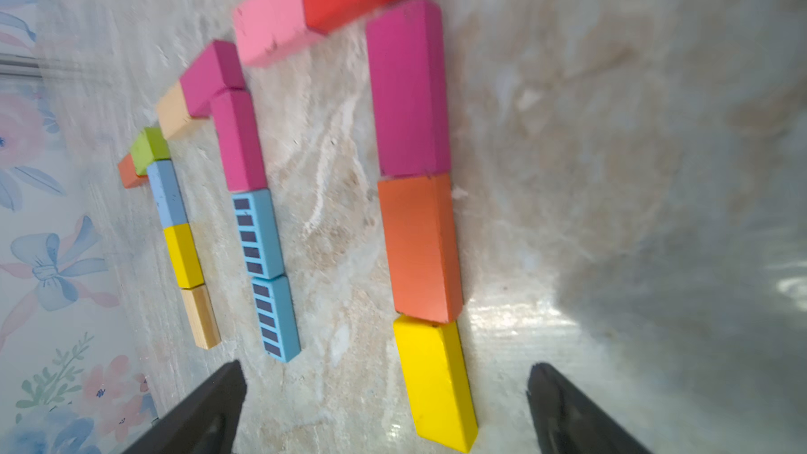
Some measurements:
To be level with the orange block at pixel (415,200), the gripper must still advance 5.4 cm.
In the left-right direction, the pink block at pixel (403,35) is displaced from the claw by 0.3 cm right.
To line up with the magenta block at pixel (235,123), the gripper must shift left.
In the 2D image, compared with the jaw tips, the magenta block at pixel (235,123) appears higher.
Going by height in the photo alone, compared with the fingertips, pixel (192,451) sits lower.
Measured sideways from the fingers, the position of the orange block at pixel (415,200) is 0.9 cm right.
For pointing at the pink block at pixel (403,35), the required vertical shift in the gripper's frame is up.
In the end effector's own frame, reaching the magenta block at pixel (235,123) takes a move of 10.4 cm left, 4.6 cm up and 13.7 cm forward.
